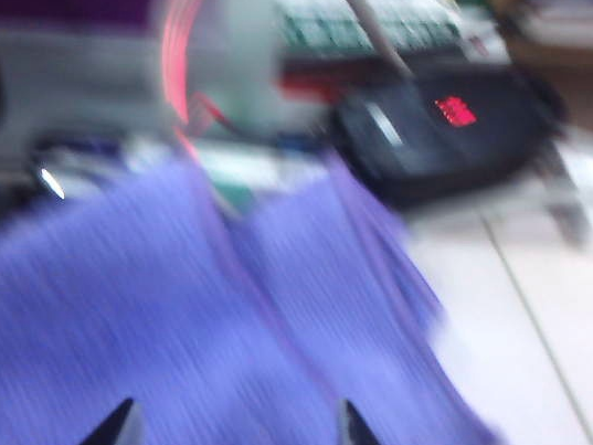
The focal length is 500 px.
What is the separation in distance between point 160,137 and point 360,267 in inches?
4.26

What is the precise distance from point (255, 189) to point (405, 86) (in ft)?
0.280

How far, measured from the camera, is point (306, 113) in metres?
0.223

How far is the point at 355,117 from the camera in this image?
216mm

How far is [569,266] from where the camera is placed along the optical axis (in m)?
0.223

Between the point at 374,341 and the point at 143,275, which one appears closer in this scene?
the point at 143,275

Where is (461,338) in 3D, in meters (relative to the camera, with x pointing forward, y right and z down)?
(0.190, 0.061, 0.043)

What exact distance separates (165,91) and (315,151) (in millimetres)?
90

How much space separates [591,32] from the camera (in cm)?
25.5

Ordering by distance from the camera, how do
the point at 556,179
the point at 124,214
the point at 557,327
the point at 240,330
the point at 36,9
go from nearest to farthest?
1. the point at 124,214
2. the point at 240,330
3. the point at 36,9
4. the point at 557,327
5. the point at 556,179

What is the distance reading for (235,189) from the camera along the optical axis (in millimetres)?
202

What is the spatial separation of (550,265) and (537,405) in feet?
0.237

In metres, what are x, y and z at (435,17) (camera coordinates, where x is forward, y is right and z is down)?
(0.248, 0.069, -0.102)

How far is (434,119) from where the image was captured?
221 mm

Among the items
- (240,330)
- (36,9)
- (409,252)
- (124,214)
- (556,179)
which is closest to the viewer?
(124,214)

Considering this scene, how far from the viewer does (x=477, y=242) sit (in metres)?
0.229

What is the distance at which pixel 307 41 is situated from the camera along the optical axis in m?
0.222

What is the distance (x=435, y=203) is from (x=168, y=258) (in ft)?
0.446

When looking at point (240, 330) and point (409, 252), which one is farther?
point (409, 252)

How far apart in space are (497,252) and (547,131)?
0.061 metres

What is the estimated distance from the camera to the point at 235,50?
0.629 feet

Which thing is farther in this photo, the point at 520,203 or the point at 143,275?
the point at 520,203

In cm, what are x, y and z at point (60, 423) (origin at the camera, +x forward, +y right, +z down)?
(13.0, -6.1, 5.2)
